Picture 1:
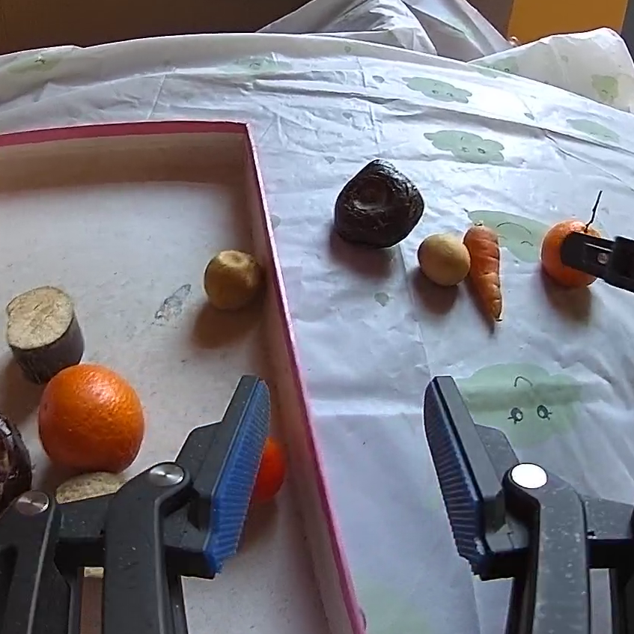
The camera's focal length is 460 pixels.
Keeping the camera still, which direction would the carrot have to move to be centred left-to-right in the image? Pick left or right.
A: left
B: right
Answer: A
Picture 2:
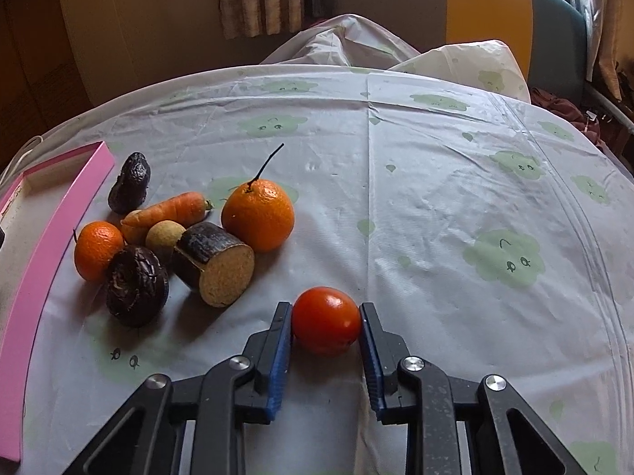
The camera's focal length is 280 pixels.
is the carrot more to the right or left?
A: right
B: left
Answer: B
